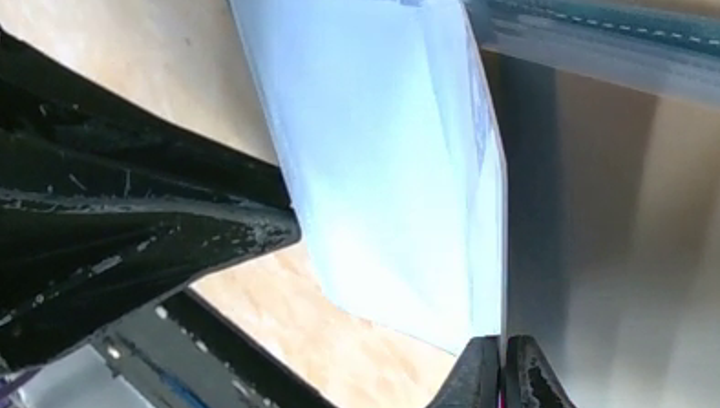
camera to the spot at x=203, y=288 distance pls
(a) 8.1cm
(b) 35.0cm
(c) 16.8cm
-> (b) 35.0cm
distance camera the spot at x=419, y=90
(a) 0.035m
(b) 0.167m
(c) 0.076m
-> (b) 0.167m
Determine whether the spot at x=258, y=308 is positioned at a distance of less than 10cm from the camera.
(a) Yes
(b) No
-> (b) No
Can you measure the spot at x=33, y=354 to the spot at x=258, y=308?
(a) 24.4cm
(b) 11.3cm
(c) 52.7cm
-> (b) 11.3cm
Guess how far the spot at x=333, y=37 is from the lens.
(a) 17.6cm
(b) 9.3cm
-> (a) 17.6cm
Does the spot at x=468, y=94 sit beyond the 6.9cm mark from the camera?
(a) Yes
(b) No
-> (a) Yes
